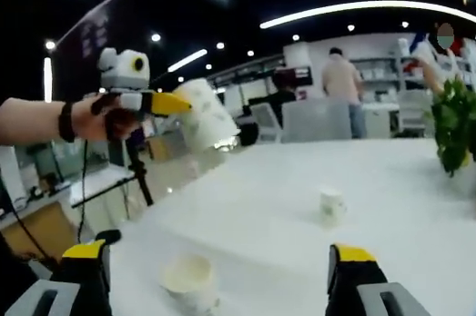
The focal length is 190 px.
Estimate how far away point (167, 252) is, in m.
0.42
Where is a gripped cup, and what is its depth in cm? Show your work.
Pixel: (207, 117)
Edge pixels: (180, 126), (223, 105)
Span in pixels = √((223 − 180)² + (126 − 105)²) = 48 px
True span ≈ 5.9 cm
Distance from the camera = focal length × true span / span in pixels = 190 × 5.9 / 48 = 23.4 cm
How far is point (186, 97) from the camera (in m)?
0.22
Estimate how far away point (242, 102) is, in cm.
525.8
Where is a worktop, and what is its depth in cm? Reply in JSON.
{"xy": [280, 240], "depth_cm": 37.6}
